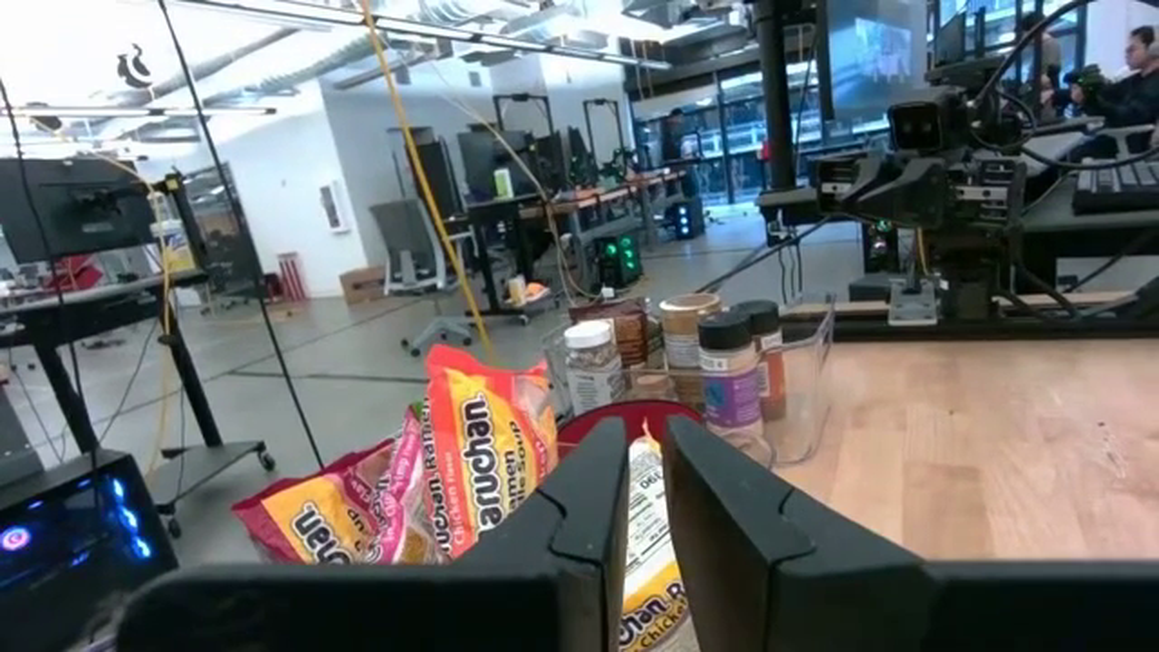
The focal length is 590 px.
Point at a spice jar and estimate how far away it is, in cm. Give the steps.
Pixel: (763, 310)
Endpoints: (753, 301), (785, 415)
Size in the image = √((785 − 753)² + (415 − 301)²) = 118 px
True size ≈ 10.2 cm
Depth = focal length × true size / size in the image = 590 × 10.2 / 118 = 51.0 cm
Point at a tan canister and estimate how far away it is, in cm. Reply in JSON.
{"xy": [681, 308], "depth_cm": 54.9}
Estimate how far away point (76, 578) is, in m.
1.795
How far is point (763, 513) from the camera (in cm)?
6.8
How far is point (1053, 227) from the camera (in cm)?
83.1
